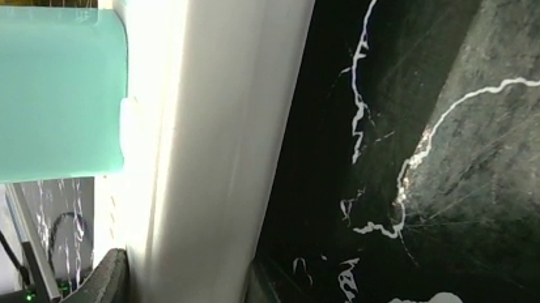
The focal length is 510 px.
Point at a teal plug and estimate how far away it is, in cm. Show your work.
Pixel: (29, 94)
Edges: (30, 7), (30, 180)
Span in the image = 180 - 7 = 173 px
True span: about 4.3 cm
Depth = focal length * true span / span in the image = 510 * 4.3 / 173 = 12.7 cm
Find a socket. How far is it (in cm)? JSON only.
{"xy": [205, 136], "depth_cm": 10.2}
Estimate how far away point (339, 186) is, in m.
0.117
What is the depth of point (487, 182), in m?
0.084
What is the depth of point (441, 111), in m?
0.090
